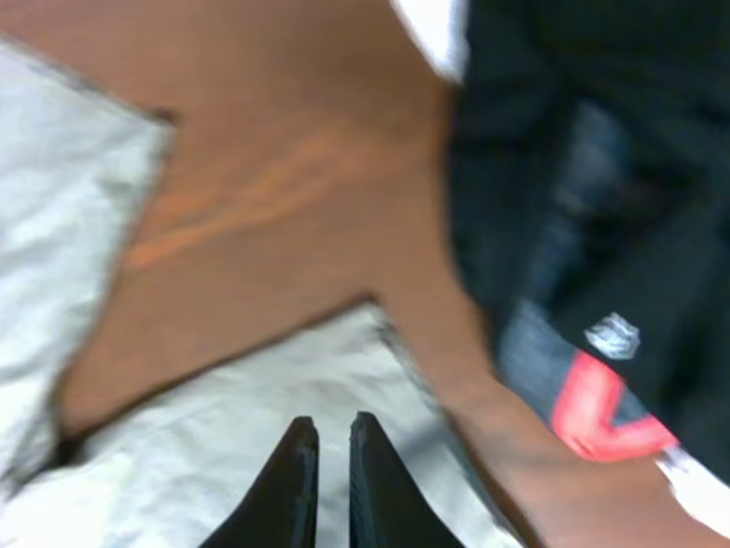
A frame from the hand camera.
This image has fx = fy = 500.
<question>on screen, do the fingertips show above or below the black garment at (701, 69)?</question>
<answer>below</answer>
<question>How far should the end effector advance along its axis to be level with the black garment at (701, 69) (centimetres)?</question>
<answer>about 20.8 cm</answer>
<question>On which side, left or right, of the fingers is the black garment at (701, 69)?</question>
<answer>right</answer>
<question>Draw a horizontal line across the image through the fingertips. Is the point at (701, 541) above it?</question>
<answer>no</answer>
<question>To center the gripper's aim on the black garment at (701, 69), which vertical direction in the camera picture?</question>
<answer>up</answer>
